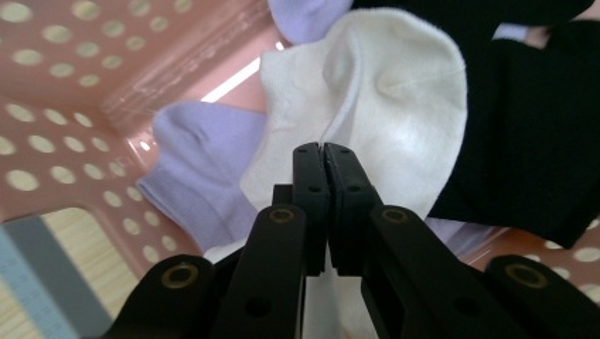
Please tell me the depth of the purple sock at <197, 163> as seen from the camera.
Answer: approximately 16.1 centimetres
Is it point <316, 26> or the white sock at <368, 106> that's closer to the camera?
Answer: the white sock at <368, 106>
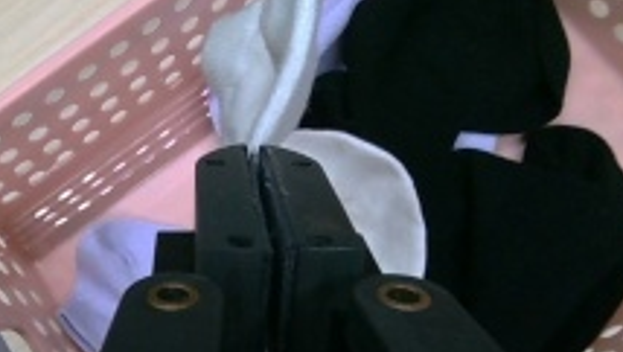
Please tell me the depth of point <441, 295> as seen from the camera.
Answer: approximately 7.9 centimetres
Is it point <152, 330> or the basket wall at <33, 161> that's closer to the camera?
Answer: point <152, 330>
